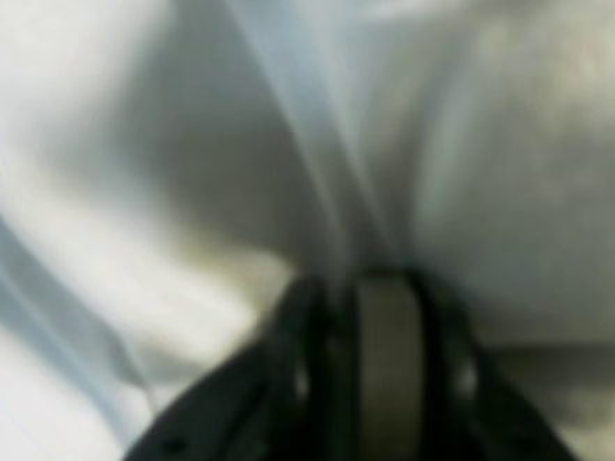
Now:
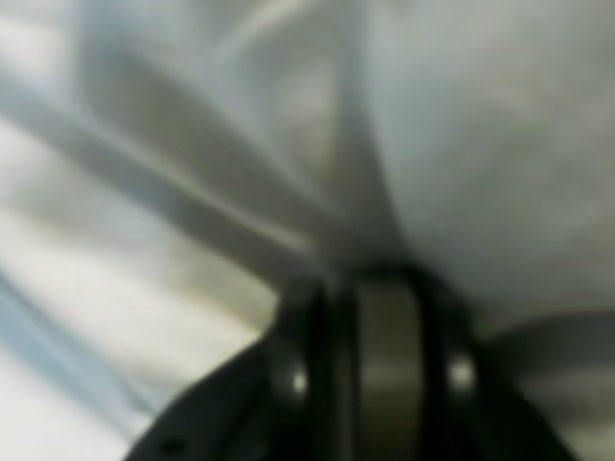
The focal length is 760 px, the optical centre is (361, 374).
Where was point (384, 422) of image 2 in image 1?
[385, 425]
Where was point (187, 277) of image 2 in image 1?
[197, 247]
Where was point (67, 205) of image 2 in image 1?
[77, 152]
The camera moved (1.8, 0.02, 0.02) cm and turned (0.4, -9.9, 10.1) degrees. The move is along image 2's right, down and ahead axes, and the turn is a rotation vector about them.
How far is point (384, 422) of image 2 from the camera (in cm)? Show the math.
Match in image 1: (385, 425)
Lens distortion: small
Without the rotation = (385, 425) rotated by (-0.4, 9.9, -10.1) degrees = (527, 415)
Shift in x = 527 - 384 = 143 px
Pixels from centre = 527 - 361 = 166 px
Depth = (focal length * move right - pixels from centre * move ahead) / shift = (760 * 1.8 - 166 * 0.02) / 143 = (1368 - 3.32) / 143 = 1364.68 / 143 = 9.5 cm
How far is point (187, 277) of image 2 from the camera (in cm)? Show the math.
Match in image 1: (197, 247)
Lens distortion: small
Without the rotation = (197, 247) rotated by (-0.4, 9.9, -10.1) degrees = (312, 274)
Shift in x = 312 - 187 = 125 px
Pixels from centre = 312 - 361 = -49 px
Depth = (focal length * move right - pixels from centre * move ahead) / shift = (760 * 1.8 - (-49) * 0.02) / 125 = (1368 - (-0.98)) / 125 = 1368.98 / 125 = 11.0 cm
